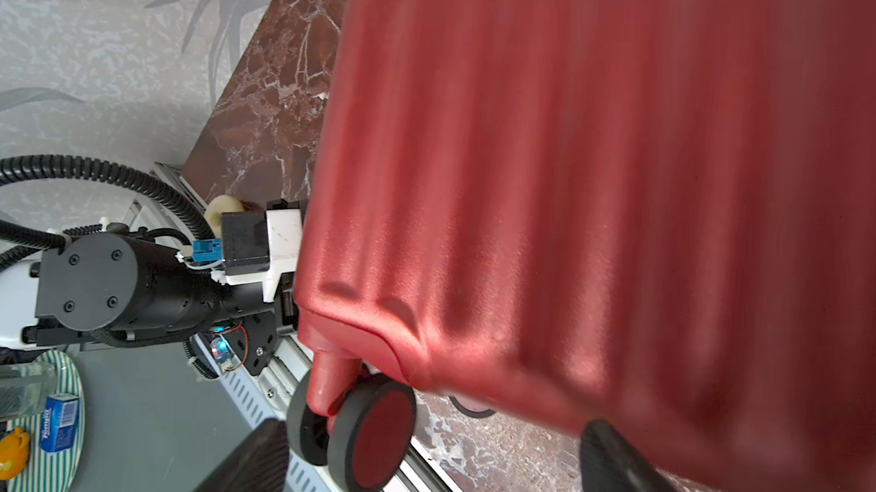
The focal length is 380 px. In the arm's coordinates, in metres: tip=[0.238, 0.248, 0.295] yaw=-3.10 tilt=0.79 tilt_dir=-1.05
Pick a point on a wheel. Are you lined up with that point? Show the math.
Wheel: pixel (377, 414)
Where the gripper would land if it went straight down: (484, 399)
Gap right in the picture ≈ -0.066 m
Gap up in the picture ≈ -0.018 m
Picture right, in the arm's axes = (cos(yaw), sin(yaw)) = (cos(-3.10), sin(-3.10)) = (-0.999, -0.042)
Picture up, in the arm's axes = (-sin(yaw), cos(yaw)) = (0.042, -0.999)
Move = gap right * picture right + gap up * picture up = -0.066 * (-0.999, -0.042) + (-0.018) * (0.042, -0.999) = (0.065, 0.021) m
New position = tip + move = (0.238, 0.248) + (0.065, 0.021) = (0.303, 0.269) m
Distance to move = sqrt(0.065^2 + 0.021^2) = 0.068 m
Lined up (within 0.02 m)? 0.068 >= 0.02, so no
